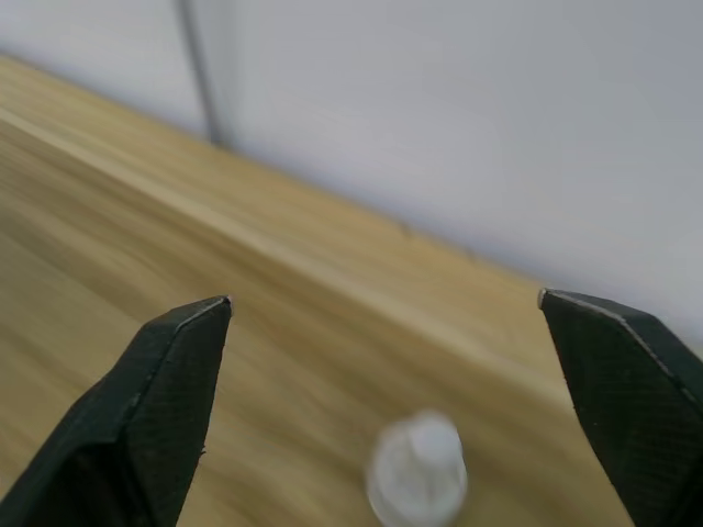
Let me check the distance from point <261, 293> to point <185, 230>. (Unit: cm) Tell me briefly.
About 5cm, straight-line.
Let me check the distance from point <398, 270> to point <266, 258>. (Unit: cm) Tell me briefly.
About 5cm, straight-line.
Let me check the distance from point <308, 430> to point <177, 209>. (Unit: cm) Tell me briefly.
About 12cm, straight-line.
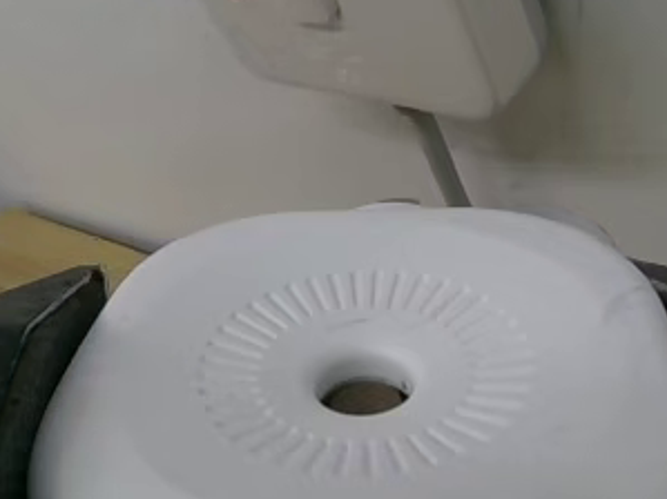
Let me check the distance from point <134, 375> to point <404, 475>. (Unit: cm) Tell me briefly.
About 3cm, straight-line.
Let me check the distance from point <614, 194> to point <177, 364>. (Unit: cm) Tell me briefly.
About 18cm, straight-line.
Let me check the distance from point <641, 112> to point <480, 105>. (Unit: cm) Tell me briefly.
About 5cm, straight-line.
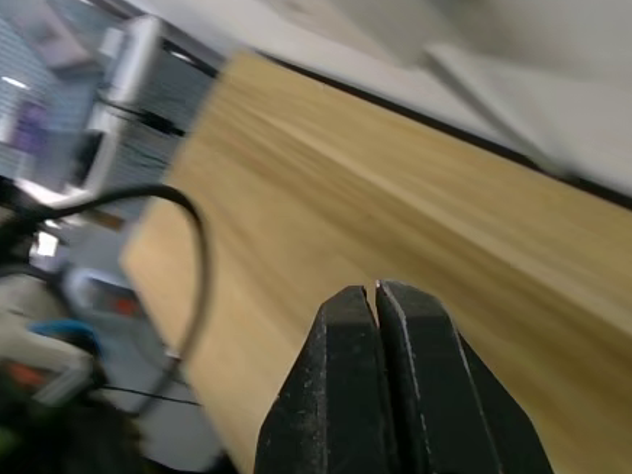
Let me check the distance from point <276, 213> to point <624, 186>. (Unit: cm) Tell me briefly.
About 28cm, straight-line.
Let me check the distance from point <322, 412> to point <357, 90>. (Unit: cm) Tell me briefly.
About 43cm, straight-line.
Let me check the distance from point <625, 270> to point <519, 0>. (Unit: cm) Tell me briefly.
About 15cm, straight-line.
